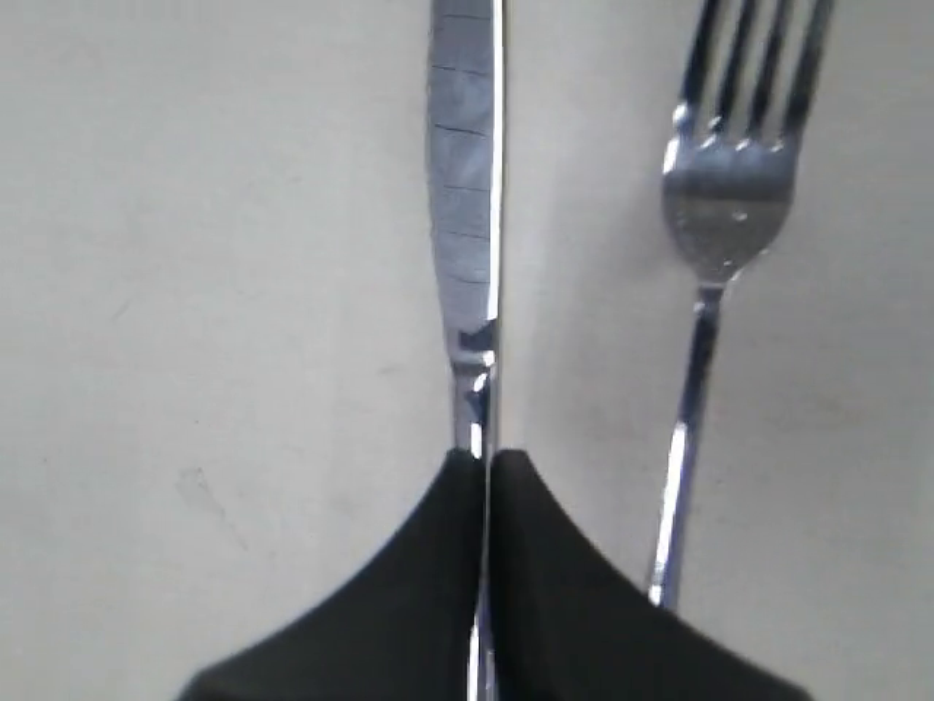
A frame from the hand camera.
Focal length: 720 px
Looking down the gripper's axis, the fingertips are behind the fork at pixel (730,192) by 4.9 cm.
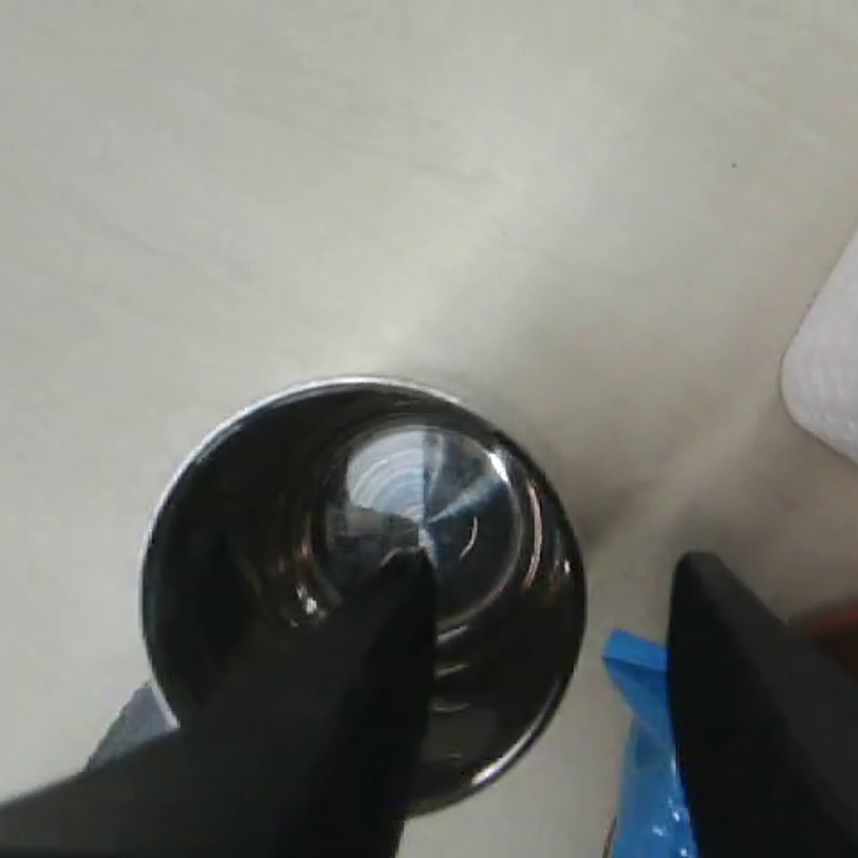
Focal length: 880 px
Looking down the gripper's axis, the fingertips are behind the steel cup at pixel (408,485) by 7.4 cm.
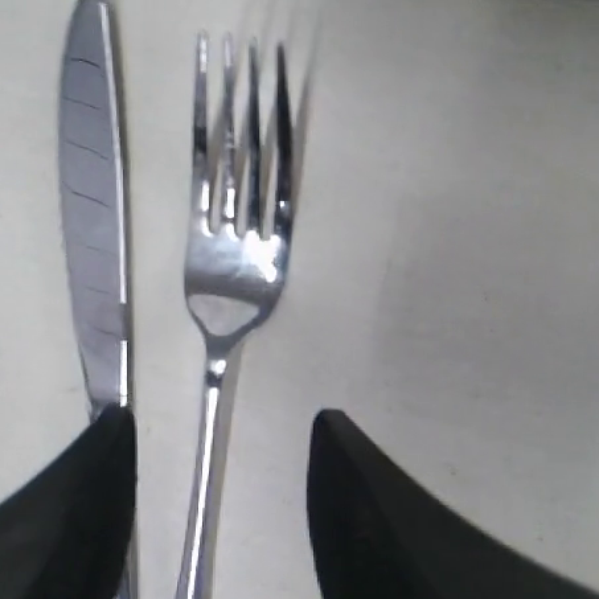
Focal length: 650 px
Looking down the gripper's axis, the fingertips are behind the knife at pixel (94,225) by 6.1 cm.
